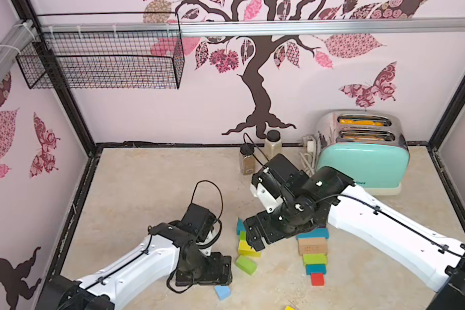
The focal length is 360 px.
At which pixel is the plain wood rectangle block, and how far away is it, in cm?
(304, 243), 99.0 cm
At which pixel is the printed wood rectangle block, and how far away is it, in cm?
(304, 248), 97.8 cm
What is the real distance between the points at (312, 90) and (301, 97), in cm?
3.9
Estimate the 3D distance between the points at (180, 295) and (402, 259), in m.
0.588
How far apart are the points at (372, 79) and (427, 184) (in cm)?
37.2
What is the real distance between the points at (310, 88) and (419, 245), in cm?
73.7
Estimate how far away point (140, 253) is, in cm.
56.8
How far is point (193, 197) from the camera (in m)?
0.755
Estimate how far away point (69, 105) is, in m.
1.101
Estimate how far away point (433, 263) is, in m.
0.473
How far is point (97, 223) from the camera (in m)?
1.042
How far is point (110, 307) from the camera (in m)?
0.451
